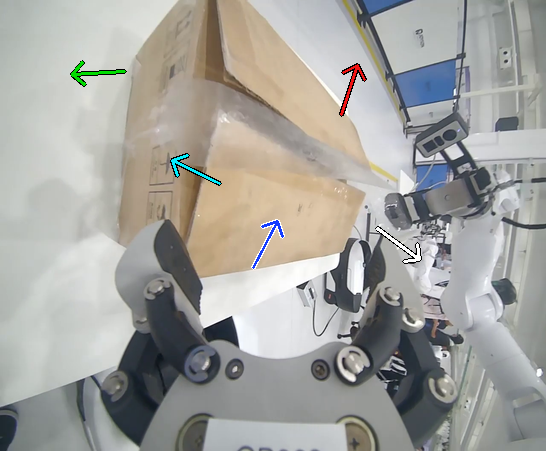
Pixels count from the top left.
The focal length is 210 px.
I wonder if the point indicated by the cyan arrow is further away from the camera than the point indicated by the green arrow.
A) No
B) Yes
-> A
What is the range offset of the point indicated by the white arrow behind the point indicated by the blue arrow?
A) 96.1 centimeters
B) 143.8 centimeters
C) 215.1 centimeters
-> B
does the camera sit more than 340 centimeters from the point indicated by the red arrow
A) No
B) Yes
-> A
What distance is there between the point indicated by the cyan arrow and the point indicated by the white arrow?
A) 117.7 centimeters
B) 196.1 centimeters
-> B
